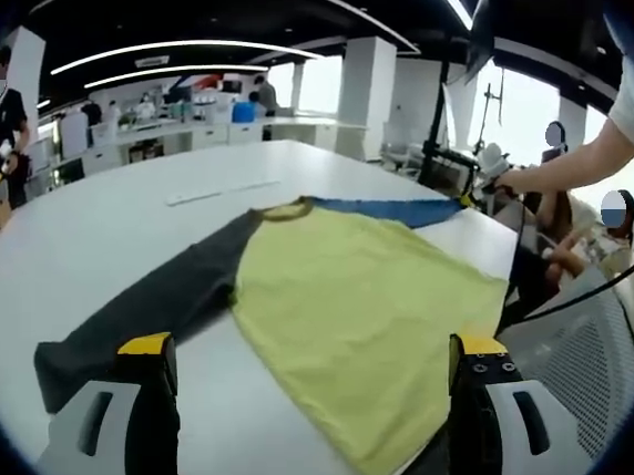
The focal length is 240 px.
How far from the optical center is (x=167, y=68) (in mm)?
3772

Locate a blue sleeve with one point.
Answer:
(390, 209)

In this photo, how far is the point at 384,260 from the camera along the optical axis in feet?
1.133

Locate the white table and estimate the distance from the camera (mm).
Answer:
(114, 231), 340 mm

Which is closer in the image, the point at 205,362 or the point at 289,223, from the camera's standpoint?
the point at 205,362

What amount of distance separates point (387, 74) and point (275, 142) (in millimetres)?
3785

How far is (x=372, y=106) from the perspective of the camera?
12.062 ft

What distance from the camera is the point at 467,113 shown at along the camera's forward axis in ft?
10.441

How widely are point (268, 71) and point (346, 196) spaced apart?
673.8 cm

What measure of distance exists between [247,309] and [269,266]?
0.080m

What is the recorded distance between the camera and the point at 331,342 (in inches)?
8.53

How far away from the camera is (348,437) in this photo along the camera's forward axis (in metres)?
0.133

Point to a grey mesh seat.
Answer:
[590, 343]

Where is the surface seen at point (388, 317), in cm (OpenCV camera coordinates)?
(8.2, 9.1, 25.1)

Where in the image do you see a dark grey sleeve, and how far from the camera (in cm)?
[159,310], 21.7 cm

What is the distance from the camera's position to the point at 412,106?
3.854m

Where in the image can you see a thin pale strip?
(223, 190)

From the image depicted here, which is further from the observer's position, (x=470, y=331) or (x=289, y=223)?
(x=289, y=223)

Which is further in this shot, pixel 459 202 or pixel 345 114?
pixel 345 114

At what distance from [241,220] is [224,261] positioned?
0.123 meters

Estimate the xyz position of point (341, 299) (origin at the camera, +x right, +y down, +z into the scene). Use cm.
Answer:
(3.0, 7.3, 27.1)

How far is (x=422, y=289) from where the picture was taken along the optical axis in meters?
0.296
